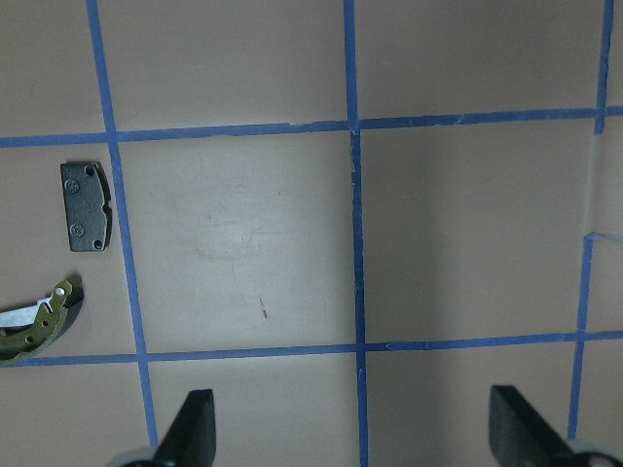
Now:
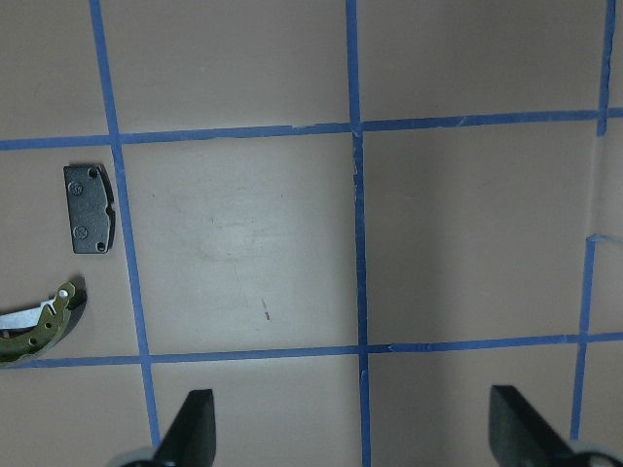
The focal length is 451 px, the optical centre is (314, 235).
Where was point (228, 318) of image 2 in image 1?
[225, 316]
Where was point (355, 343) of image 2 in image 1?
[353, 342]
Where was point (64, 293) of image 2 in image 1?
[61, 291]
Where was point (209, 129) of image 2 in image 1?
[207, 127]
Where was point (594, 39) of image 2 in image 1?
[592, 37]
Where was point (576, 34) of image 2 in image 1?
[574, 32]
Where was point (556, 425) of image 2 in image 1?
[555, 424]
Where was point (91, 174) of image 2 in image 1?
[88, 172]
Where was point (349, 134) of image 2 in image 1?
[347, 132]
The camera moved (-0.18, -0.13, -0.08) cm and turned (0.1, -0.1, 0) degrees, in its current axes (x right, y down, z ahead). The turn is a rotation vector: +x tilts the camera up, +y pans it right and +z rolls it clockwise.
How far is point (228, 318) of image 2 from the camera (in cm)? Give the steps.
In image 1: (225, 316)
Lens distortion: small
Without the rotation = (225, 316) rotated by (-0.1, 0.1, 0) degrees = (226, 317)
Disparity in x = 226 - 228 = -2 px, too small to triangulate
Estimated depth ≈ 48.8 cm
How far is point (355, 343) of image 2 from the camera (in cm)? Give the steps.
In image 1: (353, 342)
Lens distortion: small
Without the rotation = (353, 342) rotated by (-0.1, 0.1, 0) degrees = (354, 343)
Disparity in x = 354 - 355 = -1 px, too small to triangulate
Estimated depth ≈ 49.4 cm
